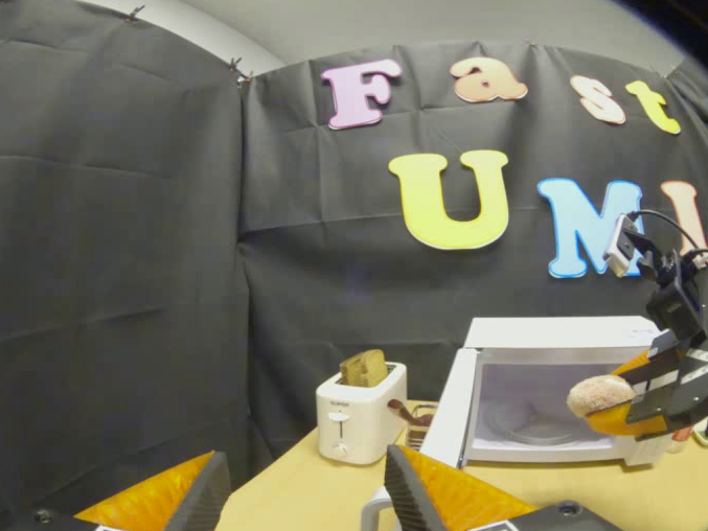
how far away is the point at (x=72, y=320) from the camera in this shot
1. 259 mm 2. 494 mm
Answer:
2
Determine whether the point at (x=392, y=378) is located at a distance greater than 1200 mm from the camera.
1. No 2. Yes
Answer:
1
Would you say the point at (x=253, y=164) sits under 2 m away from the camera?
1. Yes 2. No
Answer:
1
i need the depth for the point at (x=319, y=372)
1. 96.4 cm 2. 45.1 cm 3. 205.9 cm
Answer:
1
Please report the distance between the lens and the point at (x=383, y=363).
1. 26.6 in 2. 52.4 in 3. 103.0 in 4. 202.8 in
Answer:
1
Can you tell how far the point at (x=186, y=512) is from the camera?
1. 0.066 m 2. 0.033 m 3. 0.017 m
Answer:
1
